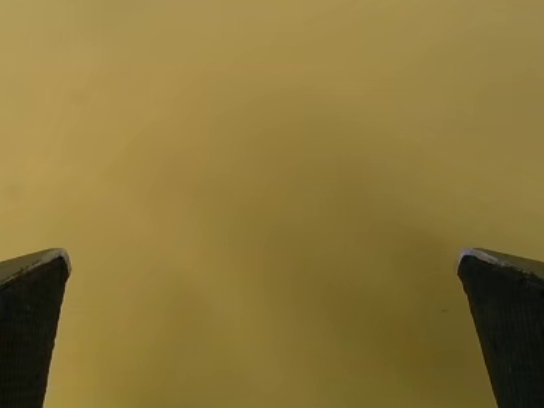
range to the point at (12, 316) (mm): 72
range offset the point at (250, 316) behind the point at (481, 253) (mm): 25
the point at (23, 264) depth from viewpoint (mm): 85
